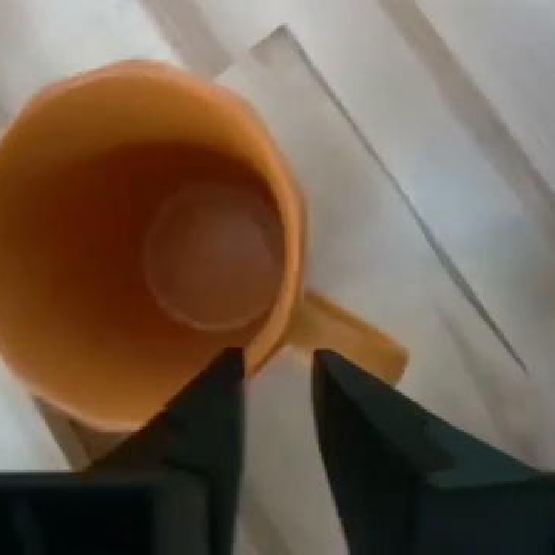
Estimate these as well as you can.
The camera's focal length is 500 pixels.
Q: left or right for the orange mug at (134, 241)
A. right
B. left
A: B
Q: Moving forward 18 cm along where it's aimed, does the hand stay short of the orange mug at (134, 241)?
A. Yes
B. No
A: B
